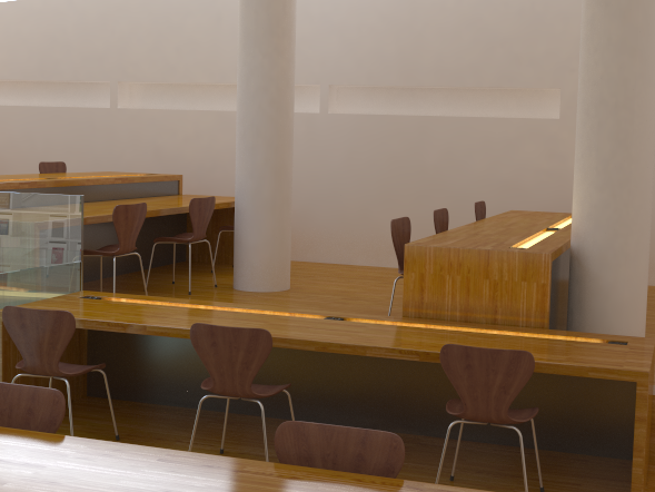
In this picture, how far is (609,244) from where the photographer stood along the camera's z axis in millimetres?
5138

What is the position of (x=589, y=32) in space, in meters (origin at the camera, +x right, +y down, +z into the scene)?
(1.39, -1.13, 5.13)

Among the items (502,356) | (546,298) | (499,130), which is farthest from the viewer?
(499,130)

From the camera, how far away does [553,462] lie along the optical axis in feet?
15.4

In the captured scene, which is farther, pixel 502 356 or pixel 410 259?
pixel 410 259

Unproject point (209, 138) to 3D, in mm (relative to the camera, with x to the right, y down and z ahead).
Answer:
(-1118, -1025, 9497)

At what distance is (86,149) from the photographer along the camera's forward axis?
9.98m

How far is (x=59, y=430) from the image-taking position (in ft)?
16.8

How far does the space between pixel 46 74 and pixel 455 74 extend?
4196 mm

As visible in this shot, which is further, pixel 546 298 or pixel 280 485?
pixel 546 298

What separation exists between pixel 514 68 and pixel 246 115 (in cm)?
255

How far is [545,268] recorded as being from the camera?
191 inches

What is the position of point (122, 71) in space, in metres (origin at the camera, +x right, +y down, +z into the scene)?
(-1.99, -1.70, 9.76)

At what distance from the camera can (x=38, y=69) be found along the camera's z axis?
1009cm

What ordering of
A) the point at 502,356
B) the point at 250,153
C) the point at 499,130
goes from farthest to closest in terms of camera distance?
the point at 499,130 > the point at 250,153 > the point at 502,356

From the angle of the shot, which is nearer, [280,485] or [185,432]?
[280,485]

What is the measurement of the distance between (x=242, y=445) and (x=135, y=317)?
823 millimetres

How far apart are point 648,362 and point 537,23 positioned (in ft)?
15.8

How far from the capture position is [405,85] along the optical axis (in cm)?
877

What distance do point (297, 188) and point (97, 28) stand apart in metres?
2.60

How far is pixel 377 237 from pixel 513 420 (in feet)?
16.7

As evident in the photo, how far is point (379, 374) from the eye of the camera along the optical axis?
515 centimetres

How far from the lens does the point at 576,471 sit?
456 cm
